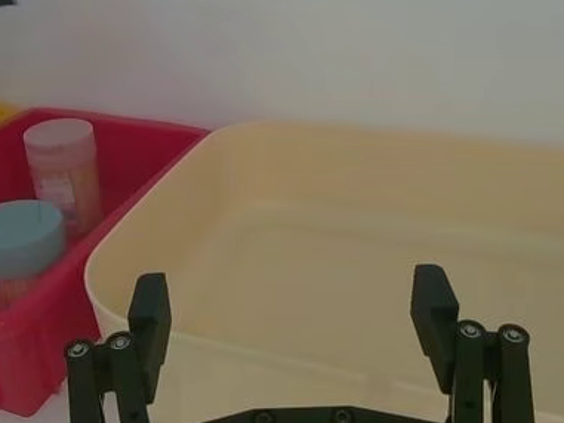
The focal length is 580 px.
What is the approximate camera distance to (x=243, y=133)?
0.452 m

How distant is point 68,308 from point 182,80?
237 mm

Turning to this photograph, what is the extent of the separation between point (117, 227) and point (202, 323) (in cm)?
9.4

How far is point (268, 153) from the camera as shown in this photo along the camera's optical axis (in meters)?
0.463

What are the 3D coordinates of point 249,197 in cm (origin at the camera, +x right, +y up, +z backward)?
(-2.7, 1.2, -47.5)

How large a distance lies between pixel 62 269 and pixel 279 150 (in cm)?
21.3

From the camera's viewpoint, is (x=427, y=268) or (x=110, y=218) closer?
(x=427, y=268)

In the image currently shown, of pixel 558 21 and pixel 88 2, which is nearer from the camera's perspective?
pixel 558 21

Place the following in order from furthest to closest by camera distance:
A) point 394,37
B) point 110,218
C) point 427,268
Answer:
point 394,37
point 110,218
point 427,268

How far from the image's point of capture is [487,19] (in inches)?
15.44

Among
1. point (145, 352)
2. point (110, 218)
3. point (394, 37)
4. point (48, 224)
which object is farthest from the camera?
point (394, 37)

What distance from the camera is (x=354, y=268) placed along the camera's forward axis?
1.385 ft

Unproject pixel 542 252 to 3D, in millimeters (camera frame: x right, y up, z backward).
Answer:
(190, -29, -432)

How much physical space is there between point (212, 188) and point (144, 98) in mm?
114

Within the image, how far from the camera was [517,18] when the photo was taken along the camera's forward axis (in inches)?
15.20

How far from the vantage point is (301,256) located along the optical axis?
433mm

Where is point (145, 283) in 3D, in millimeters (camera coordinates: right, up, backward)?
(-40, -21, -171)

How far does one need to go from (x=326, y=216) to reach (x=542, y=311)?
0.169m

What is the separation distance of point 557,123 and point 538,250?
94mm

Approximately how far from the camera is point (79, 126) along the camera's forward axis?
1.401 ft

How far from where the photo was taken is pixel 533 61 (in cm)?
39.8

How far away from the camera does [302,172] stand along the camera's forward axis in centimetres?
46.6

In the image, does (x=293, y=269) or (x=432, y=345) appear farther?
(x=293, y=269)
